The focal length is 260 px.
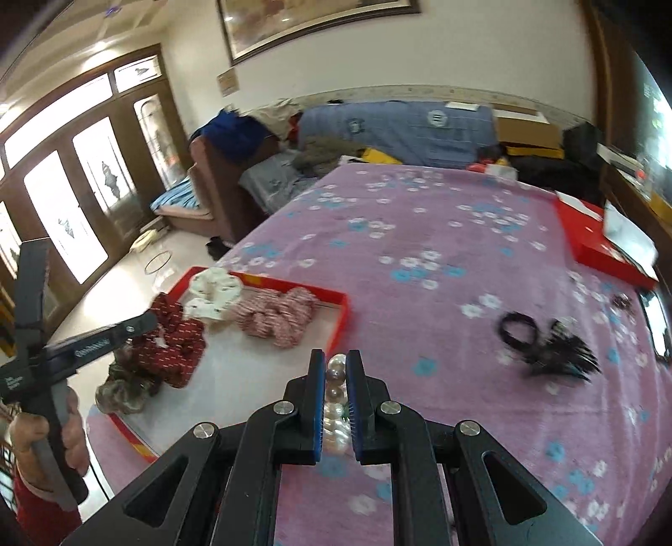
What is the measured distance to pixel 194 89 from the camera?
2.18 m

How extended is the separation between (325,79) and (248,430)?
2303mm

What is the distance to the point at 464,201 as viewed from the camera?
46.0 centimetres

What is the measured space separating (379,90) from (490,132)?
87.9 cm

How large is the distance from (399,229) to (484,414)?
319 millimetres

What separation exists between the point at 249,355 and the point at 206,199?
1.84 m

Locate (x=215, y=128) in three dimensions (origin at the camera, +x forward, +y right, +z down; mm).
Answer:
(1349, -773, -1080)

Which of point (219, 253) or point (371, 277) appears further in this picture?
point (219, 253)

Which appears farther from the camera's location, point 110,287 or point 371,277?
point 110,287

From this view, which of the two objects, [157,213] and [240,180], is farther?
[157,213]

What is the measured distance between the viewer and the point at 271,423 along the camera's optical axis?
0.227 ft

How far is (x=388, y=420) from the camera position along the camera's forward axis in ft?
0.24

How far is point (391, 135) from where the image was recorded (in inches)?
55.14

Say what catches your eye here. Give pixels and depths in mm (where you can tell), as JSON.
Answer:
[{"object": "purple flowered cloth", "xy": [420, 219], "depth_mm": 433}, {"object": "pearl bracelet", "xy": [336, 394]}]

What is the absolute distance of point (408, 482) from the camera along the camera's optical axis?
1.84 inches

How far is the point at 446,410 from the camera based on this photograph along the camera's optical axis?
204 mm

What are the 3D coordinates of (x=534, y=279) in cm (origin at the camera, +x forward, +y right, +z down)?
(28.8, 29.1, -1.6)

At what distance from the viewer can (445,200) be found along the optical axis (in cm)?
47.1
